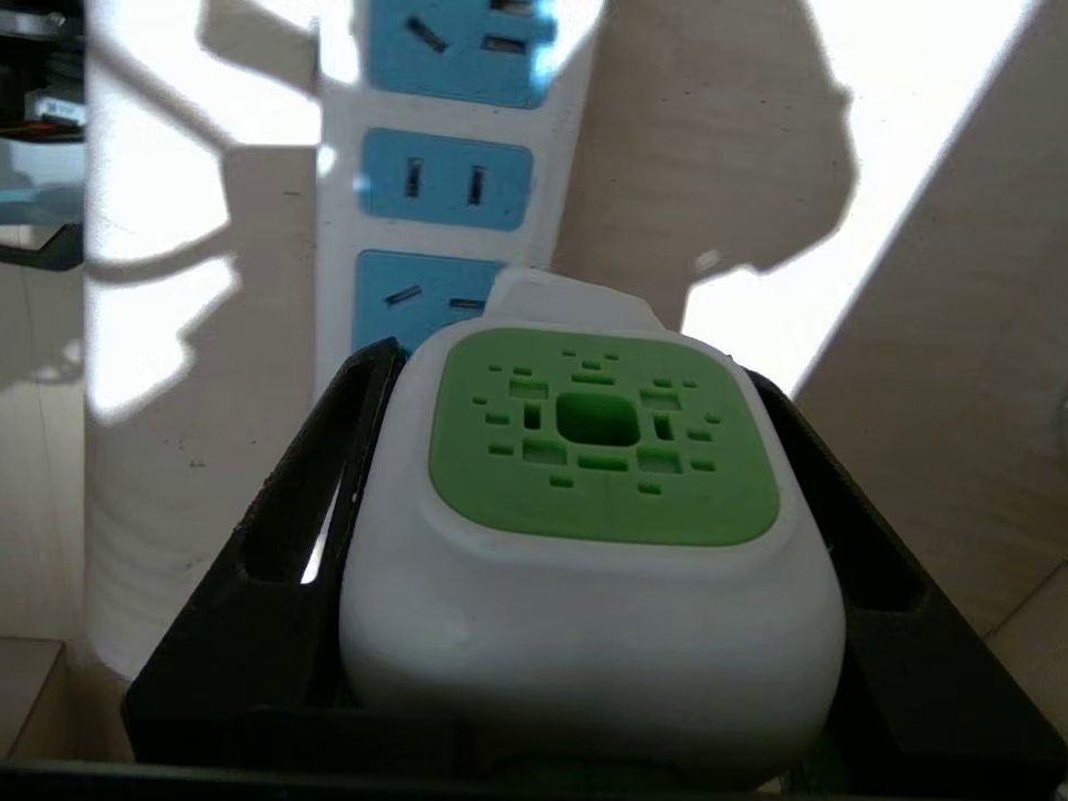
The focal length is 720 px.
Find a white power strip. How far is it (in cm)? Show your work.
Location: (364, 107)
Opposite edges: (319, 194), (563, 198)
Size in pixels = √((563 − 319)² + (198 − 194)²) = 244 px
Actual size ≈ 5.2 cm
Depth = focal length × actual size / size in pixels = 720 × 5.2 / 244 = 15.3 cm
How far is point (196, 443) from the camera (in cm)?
20.7
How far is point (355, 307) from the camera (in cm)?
16.3
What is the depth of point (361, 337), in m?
0.166
